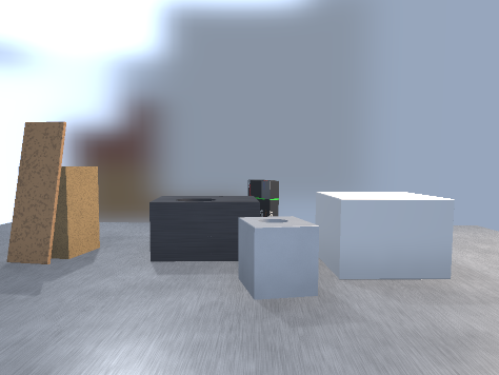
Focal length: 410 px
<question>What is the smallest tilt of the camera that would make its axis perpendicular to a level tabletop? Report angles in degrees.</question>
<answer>87</answer>
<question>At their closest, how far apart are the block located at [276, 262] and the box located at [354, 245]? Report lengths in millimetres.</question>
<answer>37</answer>
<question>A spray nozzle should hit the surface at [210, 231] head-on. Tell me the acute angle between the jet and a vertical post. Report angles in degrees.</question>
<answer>90</answer>
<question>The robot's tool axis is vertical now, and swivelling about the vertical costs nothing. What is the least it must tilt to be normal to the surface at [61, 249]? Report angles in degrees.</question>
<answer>90</answer>
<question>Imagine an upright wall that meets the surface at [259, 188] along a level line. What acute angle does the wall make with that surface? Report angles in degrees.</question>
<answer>0</answer>
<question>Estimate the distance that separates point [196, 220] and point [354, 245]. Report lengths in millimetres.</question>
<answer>168</answer>
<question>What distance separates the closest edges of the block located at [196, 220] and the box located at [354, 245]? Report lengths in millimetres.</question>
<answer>68</answer>
